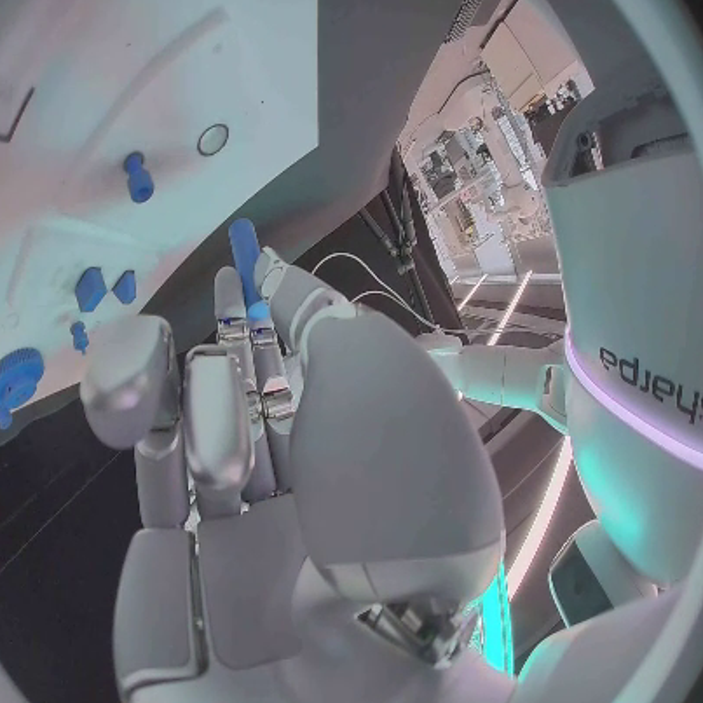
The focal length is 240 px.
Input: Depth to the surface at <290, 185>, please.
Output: 0.247 m
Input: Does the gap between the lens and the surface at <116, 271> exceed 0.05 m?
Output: yes
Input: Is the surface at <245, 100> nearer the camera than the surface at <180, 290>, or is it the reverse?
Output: the surface at <245, 100>
